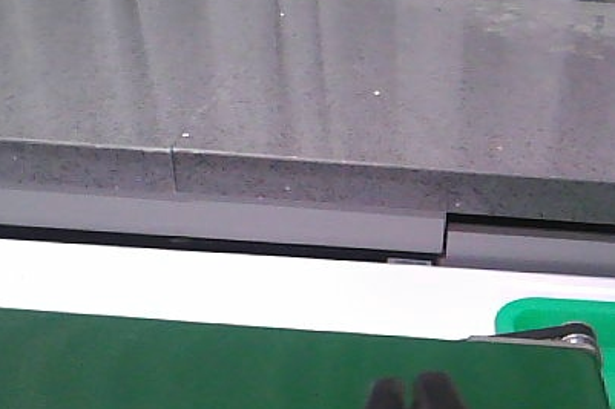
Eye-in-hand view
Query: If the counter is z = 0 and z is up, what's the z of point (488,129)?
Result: 0.0 cm.
